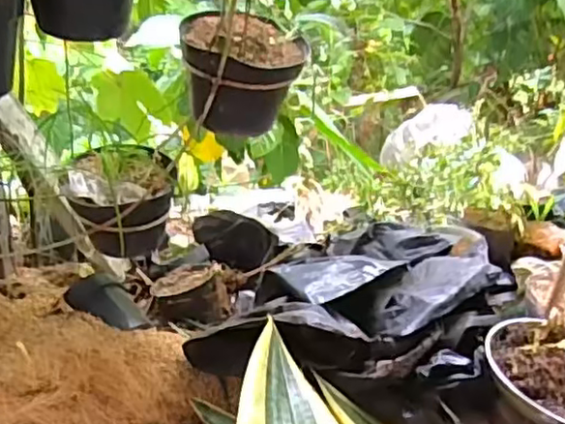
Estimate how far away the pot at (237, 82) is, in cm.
91.1
